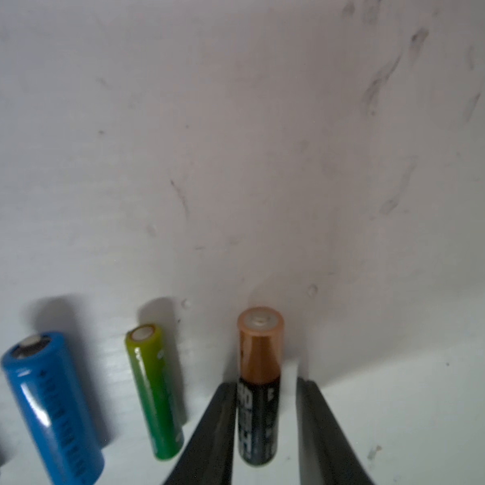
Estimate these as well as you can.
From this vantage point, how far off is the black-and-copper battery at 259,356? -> I'd estimate 0.074 metres.
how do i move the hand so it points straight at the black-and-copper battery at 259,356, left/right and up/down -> Move 0.001 metres left and 0.029 metres up to align with the black-and-copper battery at 259,356.
